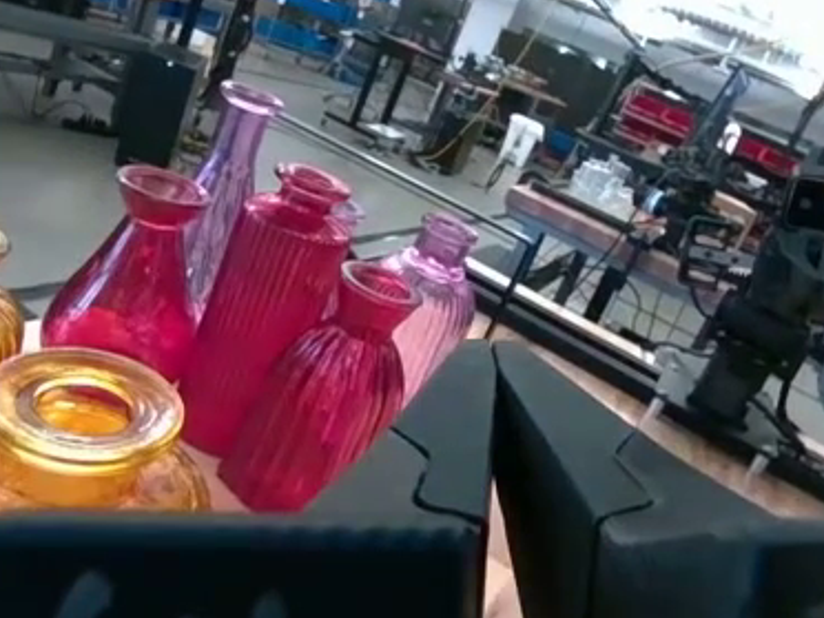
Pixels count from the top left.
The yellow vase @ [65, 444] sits 151 mm from the camera.
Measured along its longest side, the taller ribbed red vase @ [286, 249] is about 135 mm.
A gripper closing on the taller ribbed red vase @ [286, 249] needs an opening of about 45 mm.
